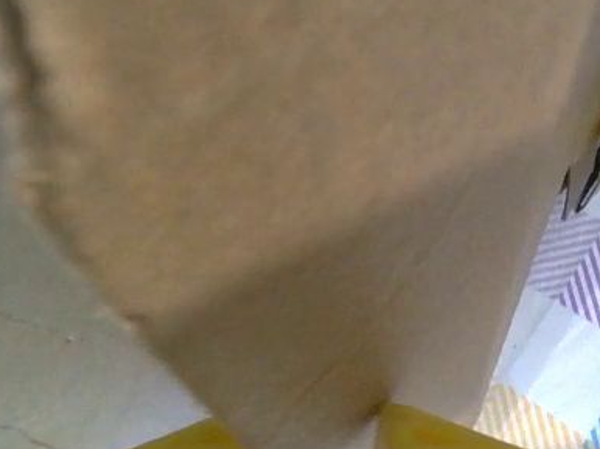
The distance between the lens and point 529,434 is 20.9 inches.
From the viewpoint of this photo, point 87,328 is 3.1 inches away.
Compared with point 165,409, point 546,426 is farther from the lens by 16.7 inches.
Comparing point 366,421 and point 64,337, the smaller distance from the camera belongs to point 64,337.
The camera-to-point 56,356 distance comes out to 3.0 inches.
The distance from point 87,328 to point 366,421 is 2.1 inches.
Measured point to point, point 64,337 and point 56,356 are 0.1 inches apart.
